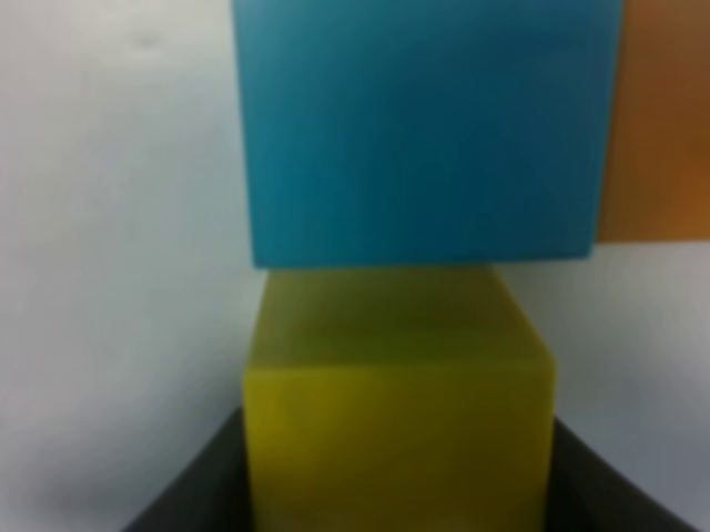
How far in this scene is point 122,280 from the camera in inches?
4.46

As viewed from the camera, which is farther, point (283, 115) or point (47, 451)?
point (47, 451)

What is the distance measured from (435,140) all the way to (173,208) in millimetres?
53

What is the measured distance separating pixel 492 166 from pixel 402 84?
0.045ft

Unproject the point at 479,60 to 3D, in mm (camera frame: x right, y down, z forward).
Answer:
(14, -23, 72)

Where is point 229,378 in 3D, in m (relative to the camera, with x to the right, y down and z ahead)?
(-0.022, 0.019, 0.120)

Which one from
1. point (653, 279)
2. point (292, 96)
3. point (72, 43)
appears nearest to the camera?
point (292, 96)

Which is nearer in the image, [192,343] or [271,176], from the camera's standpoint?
[271,176]

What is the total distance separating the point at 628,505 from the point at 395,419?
0.03m

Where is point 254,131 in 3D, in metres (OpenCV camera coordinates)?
(-0.011, -0.015, 0.073)

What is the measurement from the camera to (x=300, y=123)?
0.07m

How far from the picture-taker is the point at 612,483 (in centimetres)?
9.2

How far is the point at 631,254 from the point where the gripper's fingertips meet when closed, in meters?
0.06

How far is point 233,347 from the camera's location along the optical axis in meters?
0.12

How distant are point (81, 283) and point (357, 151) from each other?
62 mm

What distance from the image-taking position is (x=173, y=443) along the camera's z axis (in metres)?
0.12

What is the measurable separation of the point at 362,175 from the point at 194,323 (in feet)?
0.18

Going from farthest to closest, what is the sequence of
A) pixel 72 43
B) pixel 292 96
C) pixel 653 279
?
1. pixel 653 279
2. pixel 72 43
3. pixel 292 96

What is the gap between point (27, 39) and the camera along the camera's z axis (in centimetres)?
10.1

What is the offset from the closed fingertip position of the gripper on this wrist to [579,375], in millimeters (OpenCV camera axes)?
(39, -11, 9)

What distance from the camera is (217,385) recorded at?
12.0cm

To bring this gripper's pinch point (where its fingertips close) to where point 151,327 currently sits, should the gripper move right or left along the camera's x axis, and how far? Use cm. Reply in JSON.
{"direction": "left", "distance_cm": 4.0}

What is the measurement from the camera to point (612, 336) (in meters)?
0.13

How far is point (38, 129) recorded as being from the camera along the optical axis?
0.343 feet

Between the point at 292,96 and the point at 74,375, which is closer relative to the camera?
the point at 292,96

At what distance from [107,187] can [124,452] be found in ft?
0.14
